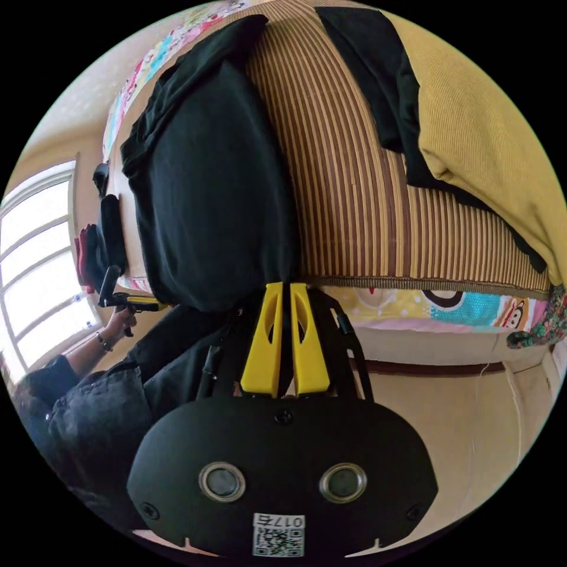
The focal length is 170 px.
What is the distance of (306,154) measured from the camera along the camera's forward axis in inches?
4.34

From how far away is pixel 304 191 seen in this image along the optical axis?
126 mm

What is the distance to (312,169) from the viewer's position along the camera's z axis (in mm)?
114

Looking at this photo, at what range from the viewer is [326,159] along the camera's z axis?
0.11 metres

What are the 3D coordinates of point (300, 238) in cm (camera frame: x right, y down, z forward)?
(1.7, -4.7, 14.7)

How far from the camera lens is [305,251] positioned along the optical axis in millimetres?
148

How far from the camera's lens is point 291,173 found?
127mm

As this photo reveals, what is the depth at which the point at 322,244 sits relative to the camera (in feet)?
0.45

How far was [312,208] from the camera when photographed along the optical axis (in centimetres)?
12.8

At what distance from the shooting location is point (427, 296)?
10.8 centimetres

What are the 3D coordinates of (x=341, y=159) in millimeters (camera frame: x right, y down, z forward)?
(46, -102, 101)
